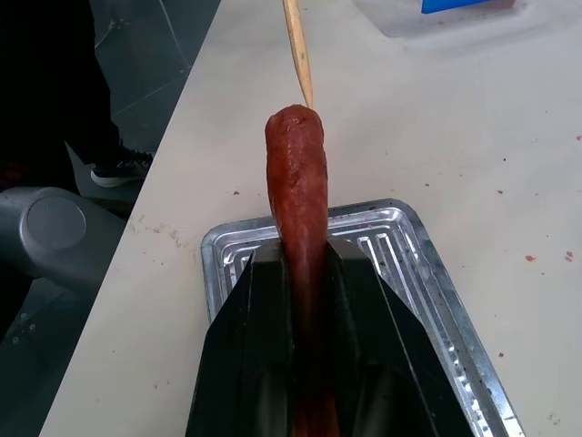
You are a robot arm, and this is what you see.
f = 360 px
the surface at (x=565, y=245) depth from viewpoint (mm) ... 235
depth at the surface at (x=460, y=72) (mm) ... 331
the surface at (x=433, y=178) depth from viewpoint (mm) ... 262
